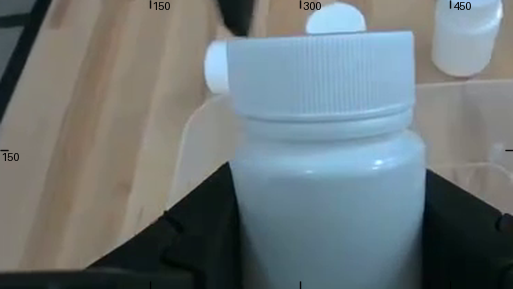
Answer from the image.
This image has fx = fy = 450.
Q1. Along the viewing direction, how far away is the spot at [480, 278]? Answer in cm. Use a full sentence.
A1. Seen from the camera, the spot at [480, 278] lies at a depth of 7.0 cm.

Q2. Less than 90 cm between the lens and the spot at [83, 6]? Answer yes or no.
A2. yes

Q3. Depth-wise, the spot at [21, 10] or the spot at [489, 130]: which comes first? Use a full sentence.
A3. Comparing how far the spot at [21, 10] and the spot at [489, 130] are from the camera, the nearer is the spot at [489, 130].

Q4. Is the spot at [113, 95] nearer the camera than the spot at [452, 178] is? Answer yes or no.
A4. no

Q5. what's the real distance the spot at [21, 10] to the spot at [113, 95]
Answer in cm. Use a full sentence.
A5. The spot at [113, 95] lies at a distance from the spot at [21, 10] of about 178.9 cm.

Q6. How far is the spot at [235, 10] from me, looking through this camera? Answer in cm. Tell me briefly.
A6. The camera depth at the spot at [235, 10] is 8.4 cm.

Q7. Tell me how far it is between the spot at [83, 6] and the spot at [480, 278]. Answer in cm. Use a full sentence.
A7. The distance from the spot at [83, 6] to the spot at [480, 278] is 45.2 cm.

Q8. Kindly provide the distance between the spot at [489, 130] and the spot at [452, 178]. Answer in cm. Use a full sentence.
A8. As the crow flies, the spot at [489, 130] to the spot at [452, 178] is 4.2 cm.

